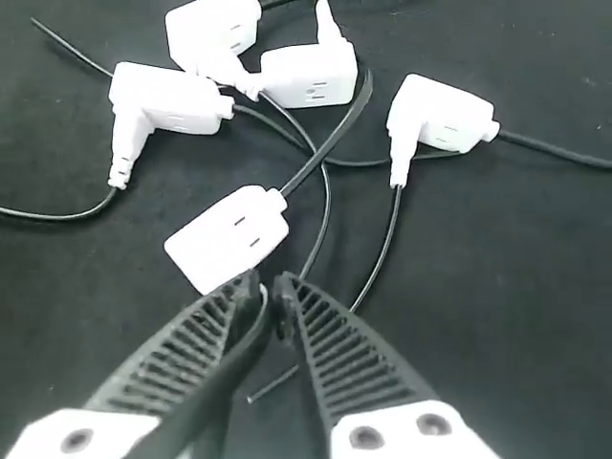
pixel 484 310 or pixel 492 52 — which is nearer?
pixel 484 310

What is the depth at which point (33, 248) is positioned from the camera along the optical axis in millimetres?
198

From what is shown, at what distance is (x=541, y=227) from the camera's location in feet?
0.733

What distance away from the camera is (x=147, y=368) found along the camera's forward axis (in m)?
0.089

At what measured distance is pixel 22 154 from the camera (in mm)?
213

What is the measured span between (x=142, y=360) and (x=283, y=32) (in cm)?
21.6

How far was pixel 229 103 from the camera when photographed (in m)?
0.215

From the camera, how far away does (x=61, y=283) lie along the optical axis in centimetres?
19.3

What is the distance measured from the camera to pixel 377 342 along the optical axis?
9.7 cm

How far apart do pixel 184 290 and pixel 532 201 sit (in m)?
0.181

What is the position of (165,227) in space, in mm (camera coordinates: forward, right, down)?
(206, -64, 2)

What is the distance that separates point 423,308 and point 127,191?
151mm

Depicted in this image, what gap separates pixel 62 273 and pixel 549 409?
224mm

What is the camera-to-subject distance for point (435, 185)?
22.7 centimetres

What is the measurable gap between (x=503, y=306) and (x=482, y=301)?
10mm

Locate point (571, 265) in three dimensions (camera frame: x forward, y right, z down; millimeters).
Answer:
(217, 135, 22)

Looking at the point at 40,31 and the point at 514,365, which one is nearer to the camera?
the point at 514,365

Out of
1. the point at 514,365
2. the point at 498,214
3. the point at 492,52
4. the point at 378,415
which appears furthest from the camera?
the point at 492,52

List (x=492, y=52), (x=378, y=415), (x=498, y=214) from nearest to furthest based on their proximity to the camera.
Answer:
(x=378, y=415) < (x=498, y=214) < (x=492, y=52)

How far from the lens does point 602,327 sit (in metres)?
0.207

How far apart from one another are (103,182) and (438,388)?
18.2 cm

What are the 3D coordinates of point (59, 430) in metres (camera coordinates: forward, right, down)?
(0.073, -0.040, 0.035)

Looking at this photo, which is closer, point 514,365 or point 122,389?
point 122,389
